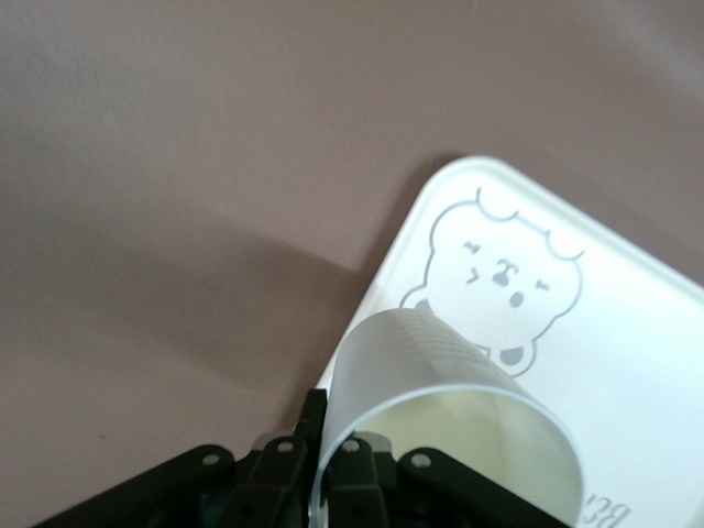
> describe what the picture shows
A black gripper holds a white cup next to a white tray with a line-drawn bear face, on a plain brownish surface.
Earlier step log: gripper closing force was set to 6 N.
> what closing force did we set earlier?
6 N
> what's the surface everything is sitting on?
plain brownish surface
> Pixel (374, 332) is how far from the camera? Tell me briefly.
17.3 centimetres.
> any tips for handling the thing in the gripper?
grip gently, keep it from tipping
